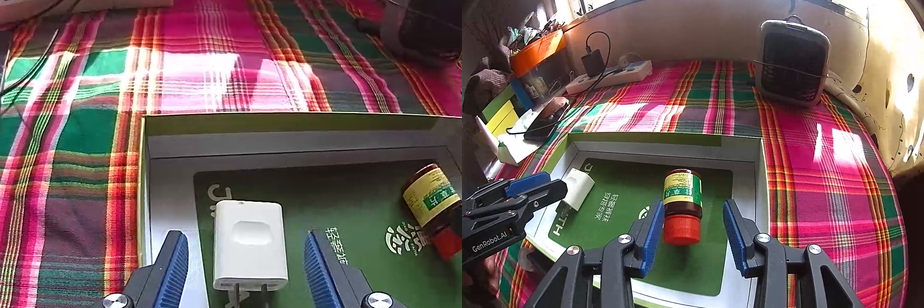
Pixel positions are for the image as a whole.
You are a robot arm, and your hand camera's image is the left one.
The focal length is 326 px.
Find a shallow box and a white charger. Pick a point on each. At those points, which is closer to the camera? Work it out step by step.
Shallow box: at (296, 135), depth ≈ 19.5 cm
White charger: at (251, 246), depth ≈ 14.3 cm
Comparison: 14.3 < 19.5
Closer: white charger
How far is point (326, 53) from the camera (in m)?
0.311
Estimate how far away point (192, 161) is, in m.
0.191
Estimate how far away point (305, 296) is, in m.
0.150
